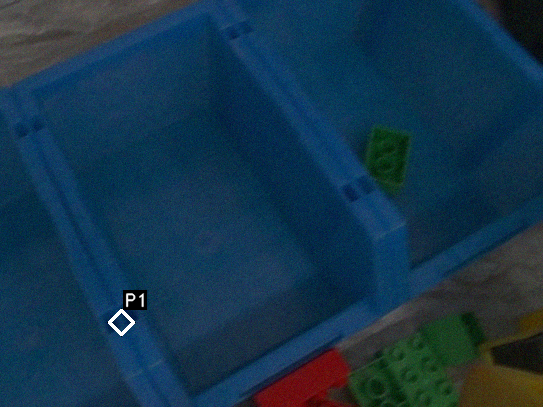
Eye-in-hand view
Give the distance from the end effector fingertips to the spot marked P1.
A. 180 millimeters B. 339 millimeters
A
